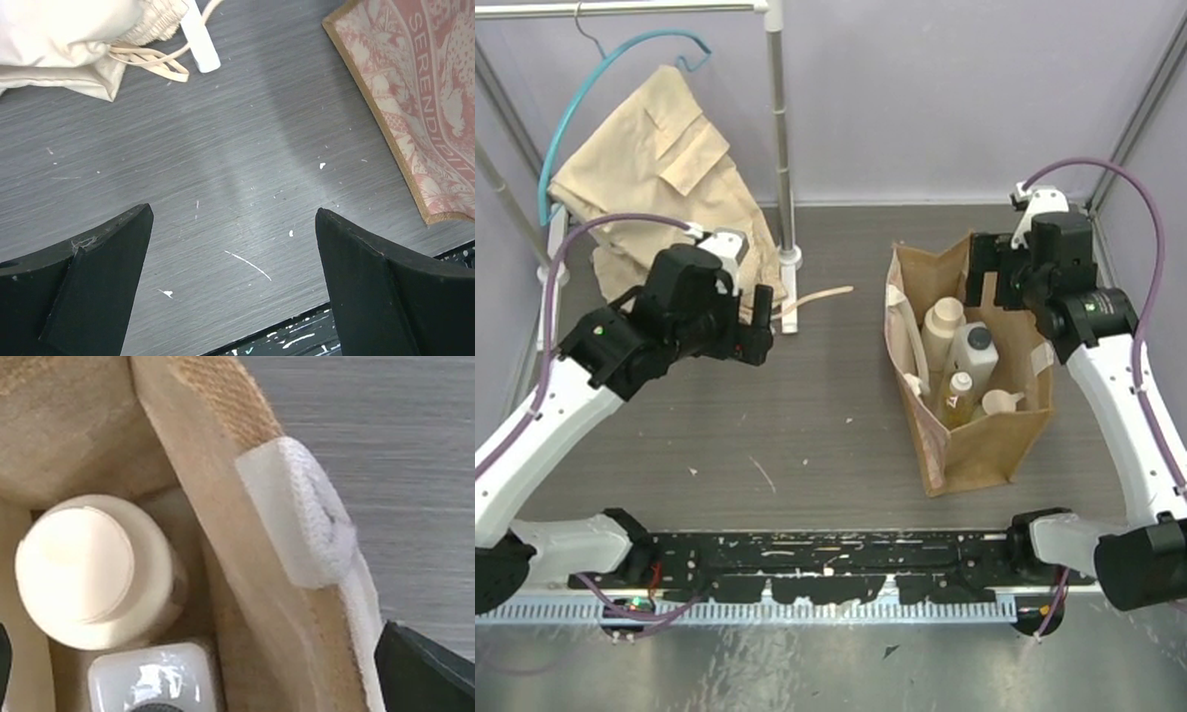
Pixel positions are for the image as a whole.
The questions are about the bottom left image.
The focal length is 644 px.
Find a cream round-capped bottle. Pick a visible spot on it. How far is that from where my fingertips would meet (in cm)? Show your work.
Where the fingertips would meet: pixel (190, 638), depth ≈ 14.9 cm
Cream round-capped bottle: pixel (84, 570), depth ≈ 24.8 cm
Ahead = object depth - fingertip depth = 24.8 - 14.9 = 9.9 cm
Right of the fingertips ≈ -4.3 cm
Down from the fingertips ≈ -1.4 cm
Distance = √(ahead² + right² + down²) = √(9.9² + (-4.3)² + (-1.4)²) = 10.9 cm
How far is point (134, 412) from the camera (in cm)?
23.9
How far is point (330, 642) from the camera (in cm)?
15.6
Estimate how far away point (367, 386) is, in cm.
40.9
